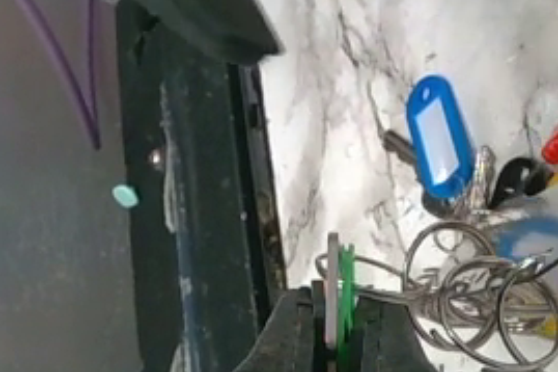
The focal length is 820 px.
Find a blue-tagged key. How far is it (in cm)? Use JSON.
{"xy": [447, 154], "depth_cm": 28.9}
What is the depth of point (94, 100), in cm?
56.5
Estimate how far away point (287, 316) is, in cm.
12.4
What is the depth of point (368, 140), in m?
0.33
